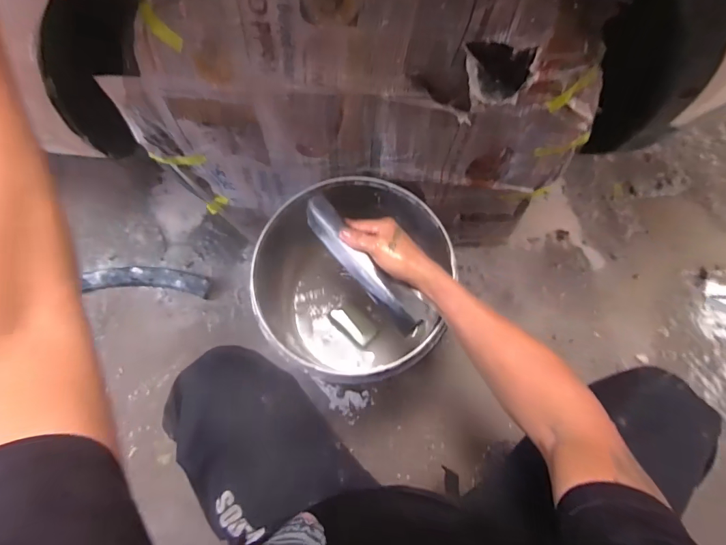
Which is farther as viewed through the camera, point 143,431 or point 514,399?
point 143,431

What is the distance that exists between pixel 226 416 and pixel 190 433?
0.060 m

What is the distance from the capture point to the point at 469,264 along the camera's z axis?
0.967 m

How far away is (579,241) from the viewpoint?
3.197 ft

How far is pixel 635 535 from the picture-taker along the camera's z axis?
0.276m

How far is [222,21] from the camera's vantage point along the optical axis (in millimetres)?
413

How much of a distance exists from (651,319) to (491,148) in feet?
2.031

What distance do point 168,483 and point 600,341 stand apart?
975mm

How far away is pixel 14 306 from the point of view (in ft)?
0.853

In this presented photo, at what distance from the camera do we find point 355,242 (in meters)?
0.552

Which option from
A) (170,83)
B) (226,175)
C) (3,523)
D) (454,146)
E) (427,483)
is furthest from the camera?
(427,483)

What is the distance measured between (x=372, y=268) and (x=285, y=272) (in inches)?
10.69

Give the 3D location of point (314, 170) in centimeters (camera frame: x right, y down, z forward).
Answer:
(-7.4, -15.7, 62.3)

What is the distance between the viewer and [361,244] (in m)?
0.547

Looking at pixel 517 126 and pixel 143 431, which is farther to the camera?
pixel 143 431

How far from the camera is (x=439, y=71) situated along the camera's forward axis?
470 millimetres

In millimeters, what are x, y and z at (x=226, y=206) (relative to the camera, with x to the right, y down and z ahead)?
(-263, -127, 779)

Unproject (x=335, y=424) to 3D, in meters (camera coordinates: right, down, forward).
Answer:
(-0.059, 0.322, 0.858)

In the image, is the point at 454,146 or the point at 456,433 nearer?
the point at 454,146

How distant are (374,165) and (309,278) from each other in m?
0.295

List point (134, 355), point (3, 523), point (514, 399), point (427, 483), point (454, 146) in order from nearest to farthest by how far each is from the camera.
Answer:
point (3, 523), point (514, 399), point (454, 146), point (427, 483), point (134, 355)

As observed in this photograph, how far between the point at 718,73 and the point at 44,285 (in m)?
0.717

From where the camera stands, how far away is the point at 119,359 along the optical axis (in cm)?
90.6
